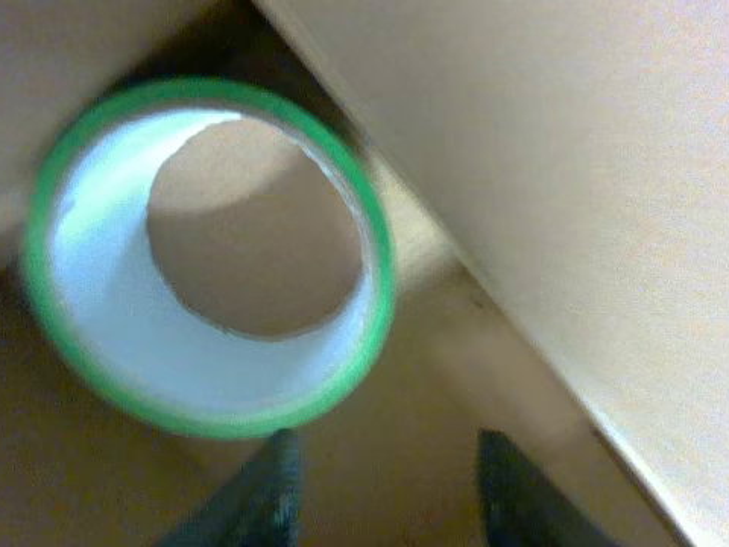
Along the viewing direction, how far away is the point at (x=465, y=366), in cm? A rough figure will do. Looks like 19 cm.
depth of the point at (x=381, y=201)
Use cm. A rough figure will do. That's 17 cm.
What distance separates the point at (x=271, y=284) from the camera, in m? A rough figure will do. Roughly 0.19 m from the viewpoint.
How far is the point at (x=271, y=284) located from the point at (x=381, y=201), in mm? I get 52 mm.
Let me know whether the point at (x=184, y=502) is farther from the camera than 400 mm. nope
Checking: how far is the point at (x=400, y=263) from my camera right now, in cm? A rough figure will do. Roughly 18 cm from the viewpoint.
